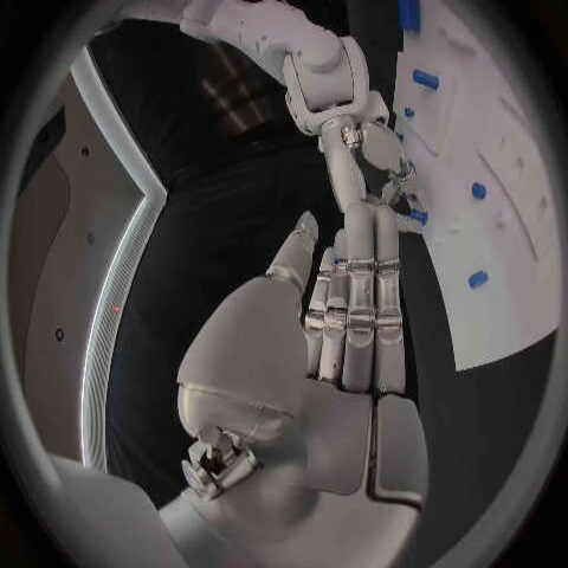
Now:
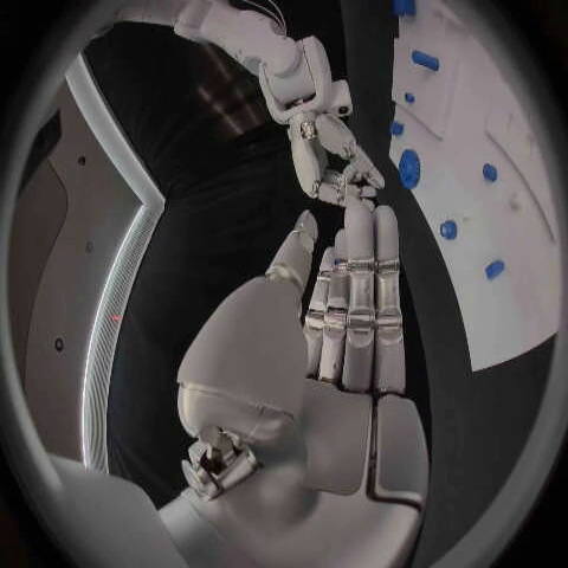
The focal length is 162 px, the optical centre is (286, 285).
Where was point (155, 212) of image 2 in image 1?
[157, 205]
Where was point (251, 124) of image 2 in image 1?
[255, 121]
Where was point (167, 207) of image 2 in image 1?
[168, 201]
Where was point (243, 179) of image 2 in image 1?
[244, 176]
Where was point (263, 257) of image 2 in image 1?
[263, 256]
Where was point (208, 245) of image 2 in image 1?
[209, 240]
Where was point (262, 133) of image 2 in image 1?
[265, 130]
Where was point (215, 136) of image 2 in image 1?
[218, 132]
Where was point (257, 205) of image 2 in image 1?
[258, 203]
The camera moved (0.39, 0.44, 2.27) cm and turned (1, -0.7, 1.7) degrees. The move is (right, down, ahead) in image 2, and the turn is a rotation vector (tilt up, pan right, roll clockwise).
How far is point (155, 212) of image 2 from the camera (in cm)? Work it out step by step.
Same point in image 1: (157, 205)
Lens distortion: too large to triangulate
Depth ≈ 113.6 cm
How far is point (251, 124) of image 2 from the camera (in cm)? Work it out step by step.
Same point in image 1: (255, 121)
Lens distortion: too large to triangulate
Depth ≈ 105.0 cm
